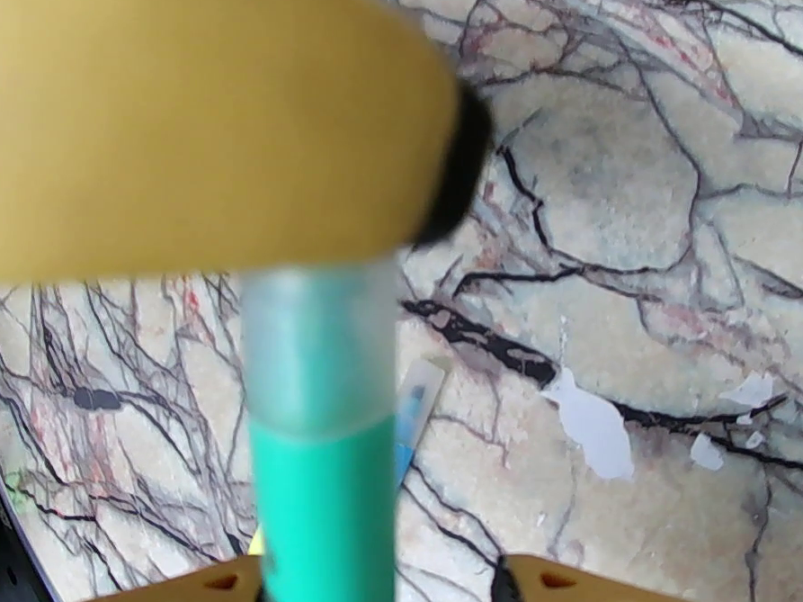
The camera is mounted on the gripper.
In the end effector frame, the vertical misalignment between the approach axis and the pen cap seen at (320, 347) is 5.4 centimeters up.
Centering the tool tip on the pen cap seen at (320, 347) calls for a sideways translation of 0.8 centimeters left.
